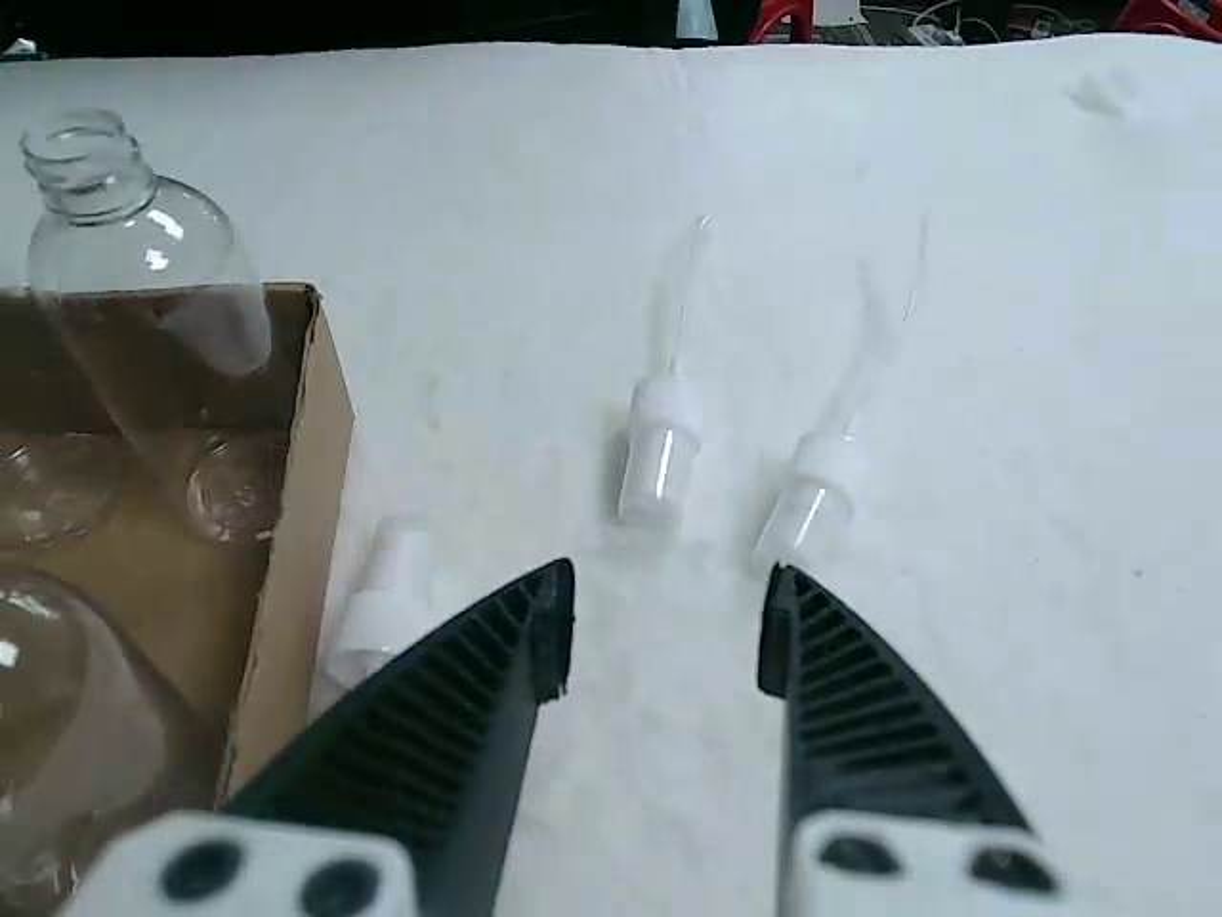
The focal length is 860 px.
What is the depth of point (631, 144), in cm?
36.2
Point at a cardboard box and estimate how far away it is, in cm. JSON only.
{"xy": [222, 616], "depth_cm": 22.8}
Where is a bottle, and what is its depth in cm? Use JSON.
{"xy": [142, 272], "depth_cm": 17.1}
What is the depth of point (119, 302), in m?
0.173
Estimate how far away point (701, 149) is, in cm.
35.9
